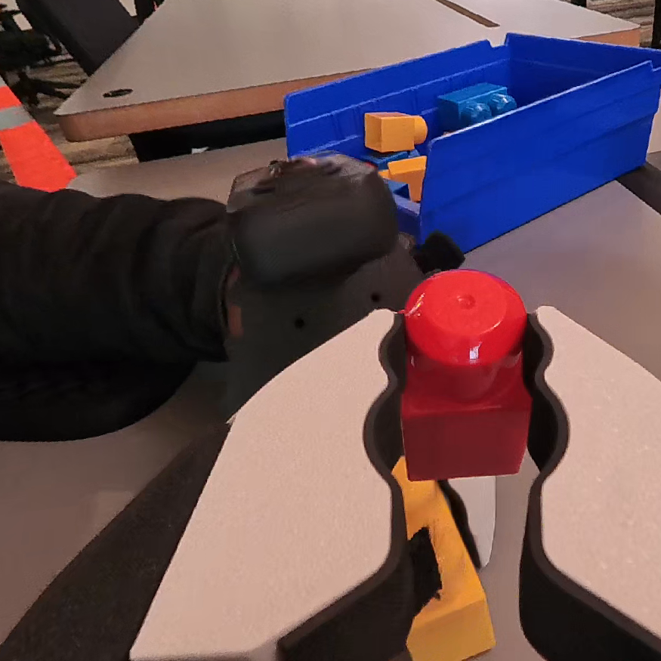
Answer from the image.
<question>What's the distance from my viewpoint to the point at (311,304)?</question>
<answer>Somewhere near 240 mm.</answer>
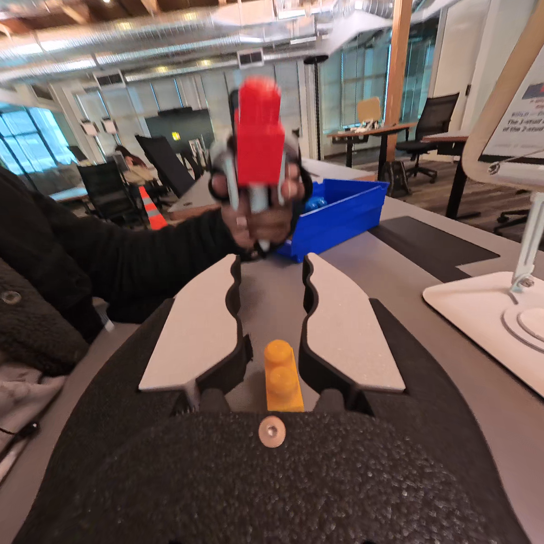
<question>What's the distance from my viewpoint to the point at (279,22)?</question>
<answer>Somewhere near 4262 mm.</answer>
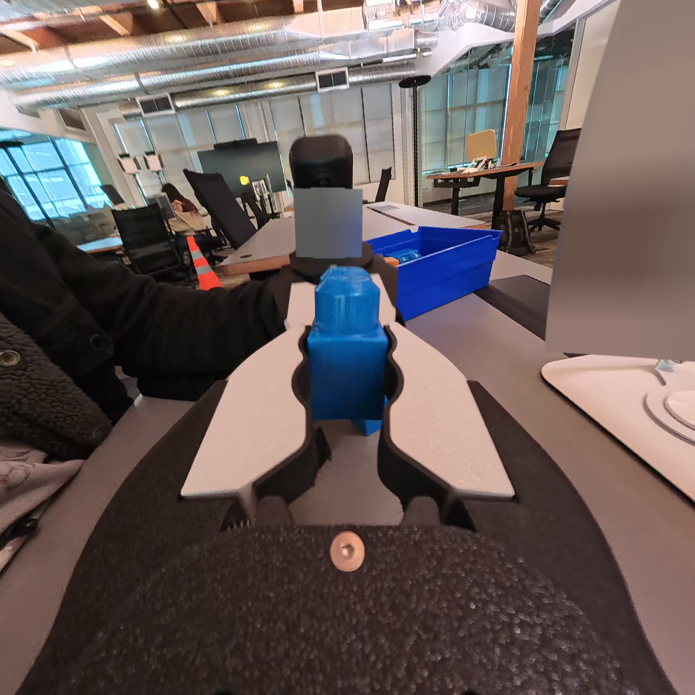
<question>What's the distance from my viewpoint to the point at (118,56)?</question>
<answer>Somewhere near 4063 mm.</answer>
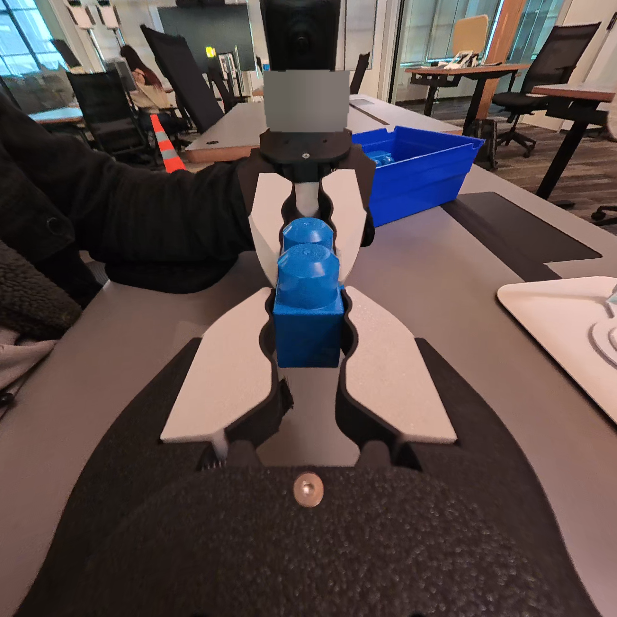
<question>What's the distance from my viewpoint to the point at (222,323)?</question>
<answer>Somewhere near 101 mm.</answer>
